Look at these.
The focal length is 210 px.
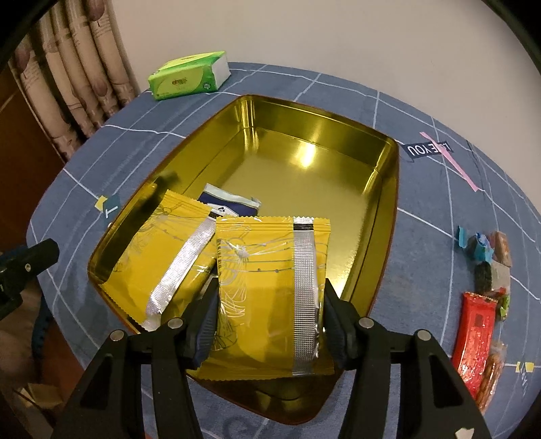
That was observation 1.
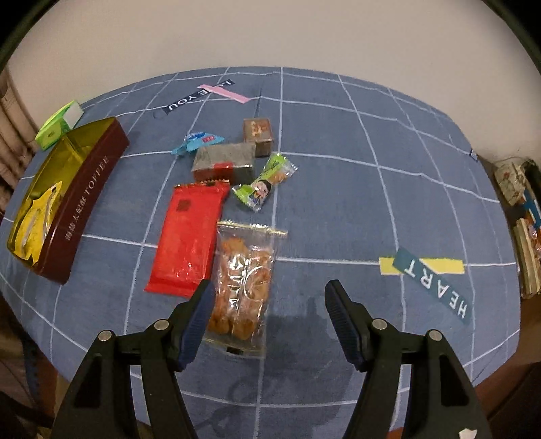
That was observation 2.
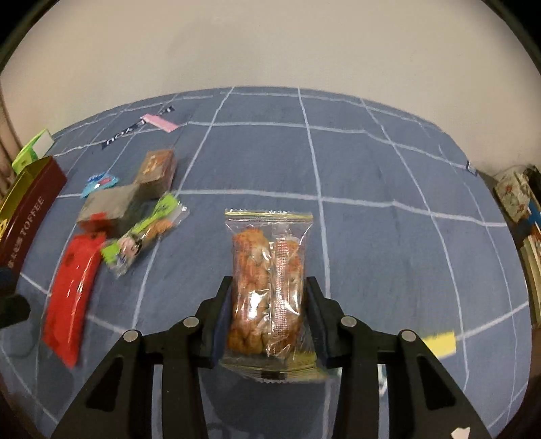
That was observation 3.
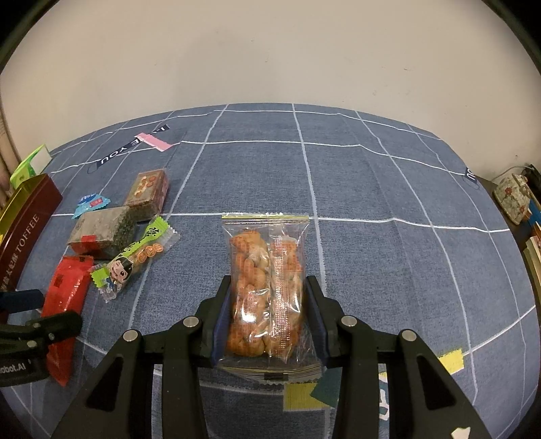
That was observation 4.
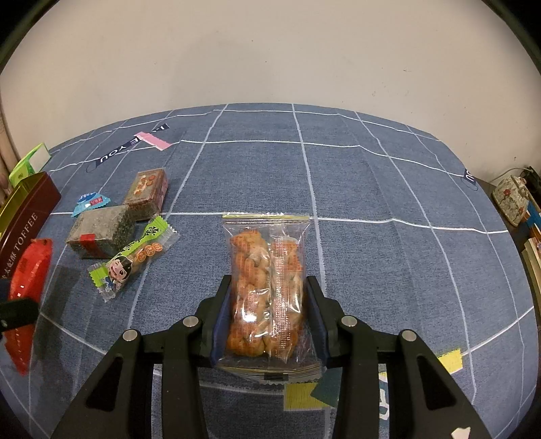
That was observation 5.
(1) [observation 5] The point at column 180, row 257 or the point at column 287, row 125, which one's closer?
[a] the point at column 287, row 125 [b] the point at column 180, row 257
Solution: [b]
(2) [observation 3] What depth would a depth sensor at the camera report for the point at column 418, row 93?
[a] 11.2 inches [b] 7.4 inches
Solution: [a]
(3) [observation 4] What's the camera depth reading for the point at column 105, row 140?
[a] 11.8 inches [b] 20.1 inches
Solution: [a]
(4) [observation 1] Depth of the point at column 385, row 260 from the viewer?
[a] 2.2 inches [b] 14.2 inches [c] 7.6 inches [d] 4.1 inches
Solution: [d]
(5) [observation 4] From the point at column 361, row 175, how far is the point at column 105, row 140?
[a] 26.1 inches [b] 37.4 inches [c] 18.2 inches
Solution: [c]
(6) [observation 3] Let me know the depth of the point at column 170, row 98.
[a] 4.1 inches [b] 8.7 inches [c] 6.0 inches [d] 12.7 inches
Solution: [d]
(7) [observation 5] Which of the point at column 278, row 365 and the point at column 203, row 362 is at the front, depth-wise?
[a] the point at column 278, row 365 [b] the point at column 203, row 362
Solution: [b]
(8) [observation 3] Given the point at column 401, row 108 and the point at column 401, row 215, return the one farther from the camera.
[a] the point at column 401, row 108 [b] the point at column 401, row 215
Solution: [a]
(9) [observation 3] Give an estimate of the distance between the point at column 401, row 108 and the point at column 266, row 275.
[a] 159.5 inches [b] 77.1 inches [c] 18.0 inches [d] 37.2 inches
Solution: [c]
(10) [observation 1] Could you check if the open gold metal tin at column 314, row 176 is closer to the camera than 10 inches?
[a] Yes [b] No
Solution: [a]
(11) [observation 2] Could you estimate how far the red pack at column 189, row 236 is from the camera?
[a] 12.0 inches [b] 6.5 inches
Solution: [b]
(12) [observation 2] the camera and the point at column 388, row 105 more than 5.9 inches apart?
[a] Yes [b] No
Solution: [a]
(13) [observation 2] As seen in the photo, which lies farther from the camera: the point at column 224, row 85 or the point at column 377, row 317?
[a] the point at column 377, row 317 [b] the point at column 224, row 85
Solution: [b]
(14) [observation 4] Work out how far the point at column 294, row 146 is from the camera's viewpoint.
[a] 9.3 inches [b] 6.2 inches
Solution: [a]
